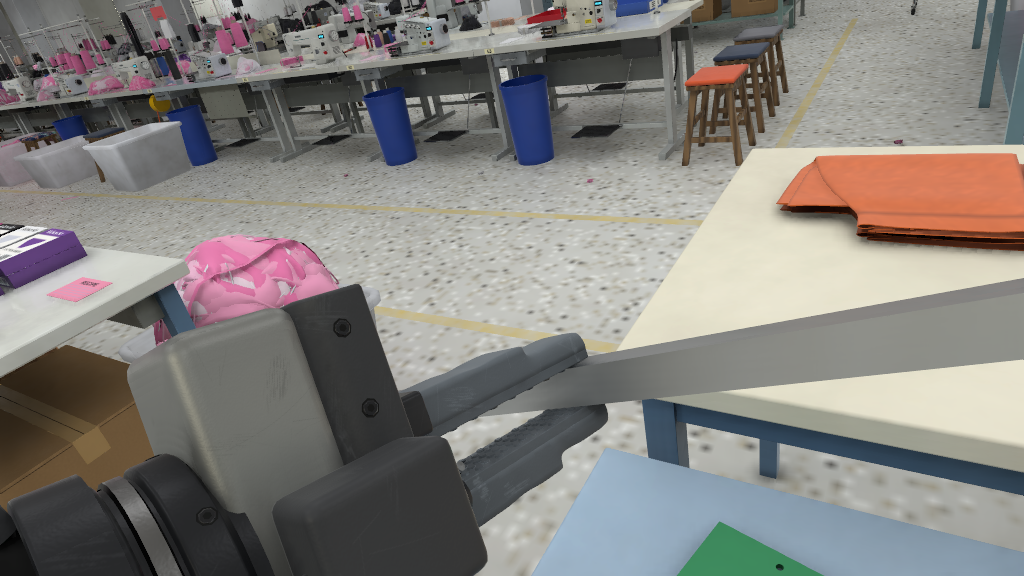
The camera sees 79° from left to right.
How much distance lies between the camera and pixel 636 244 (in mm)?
2829

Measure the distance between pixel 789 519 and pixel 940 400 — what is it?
0.586 feet

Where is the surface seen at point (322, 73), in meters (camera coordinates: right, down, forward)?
(-1.404, -1.589, 4.646)

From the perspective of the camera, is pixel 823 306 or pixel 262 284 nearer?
pixel 823 306

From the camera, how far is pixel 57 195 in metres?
6.129

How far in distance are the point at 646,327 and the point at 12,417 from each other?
1431 mm

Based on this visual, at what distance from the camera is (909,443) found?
0.573 metres

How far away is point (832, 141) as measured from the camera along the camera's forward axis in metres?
3.489

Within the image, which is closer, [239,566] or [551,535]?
[239,566]

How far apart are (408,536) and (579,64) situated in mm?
4131

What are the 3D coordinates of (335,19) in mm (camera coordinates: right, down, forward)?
(-1673, -2545, 5945)

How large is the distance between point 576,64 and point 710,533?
3.768 metres

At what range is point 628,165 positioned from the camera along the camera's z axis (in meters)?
3.776

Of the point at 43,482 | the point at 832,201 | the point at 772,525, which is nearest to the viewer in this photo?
the point at 772,525

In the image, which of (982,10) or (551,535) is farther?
(982,10)

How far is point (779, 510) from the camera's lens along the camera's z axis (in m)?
0.628

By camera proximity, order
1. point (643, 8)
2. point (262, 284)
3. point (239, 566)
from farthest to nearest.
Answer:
point (643, 8) → point (262, 284) → point (239, 566)

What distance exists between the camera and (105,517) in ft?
0.380

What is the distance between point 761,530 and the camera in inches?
24.09

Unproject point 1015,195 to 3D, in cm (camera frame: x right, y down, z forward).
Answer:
(66.8, -12.3, 83.3)

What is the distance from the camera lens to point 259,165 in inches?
221.37

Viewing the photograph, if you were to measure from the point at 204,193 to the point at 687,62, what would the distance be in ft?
12.636

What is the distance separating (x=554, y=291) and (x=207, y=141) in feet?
16.037
